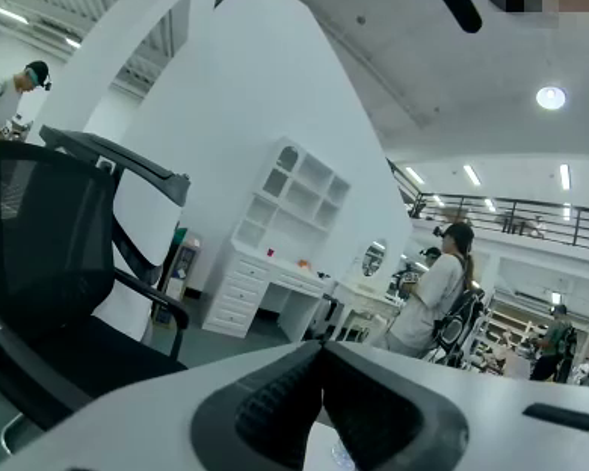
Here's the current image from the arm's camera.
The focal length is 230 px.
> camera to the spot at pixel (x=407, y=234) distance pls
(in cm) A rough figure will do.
335 cm.
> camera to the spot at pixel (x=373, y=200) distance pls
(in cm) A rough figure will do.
291 cm.
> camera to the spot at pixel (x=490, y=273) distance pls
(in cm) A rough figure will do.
341 cm.
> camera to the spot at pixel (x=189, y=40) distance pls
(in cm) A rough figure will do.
169 cm.
